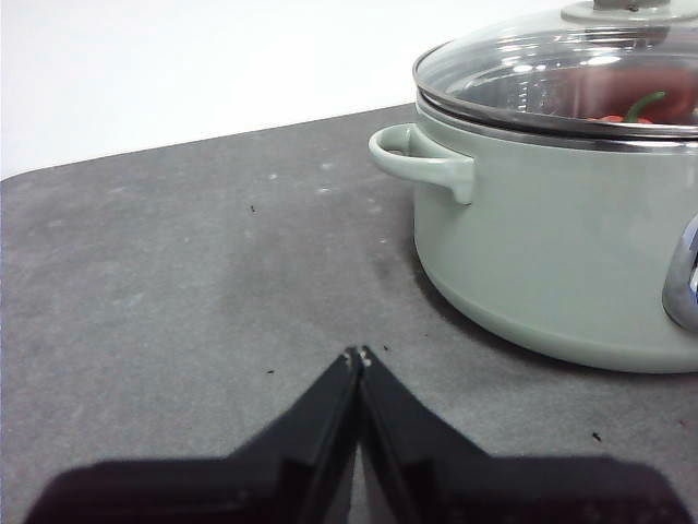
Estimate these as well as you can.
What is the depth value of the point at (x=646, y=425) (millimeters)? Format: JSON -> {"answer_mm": 246}
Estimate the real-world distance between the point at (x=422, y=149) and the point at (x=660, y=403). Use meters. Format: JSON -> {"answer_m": 0.183}
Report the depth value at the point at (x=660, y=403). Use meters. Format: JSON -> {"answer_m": 0.256}
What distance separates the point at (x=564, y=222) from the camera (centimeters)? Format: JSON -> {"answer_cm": 22.4}
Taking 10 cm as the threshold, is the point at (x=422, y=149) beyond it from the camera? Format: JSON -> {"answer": true}
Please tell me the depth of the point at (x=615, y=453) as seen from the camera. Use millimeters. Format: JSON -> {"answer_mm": 235}
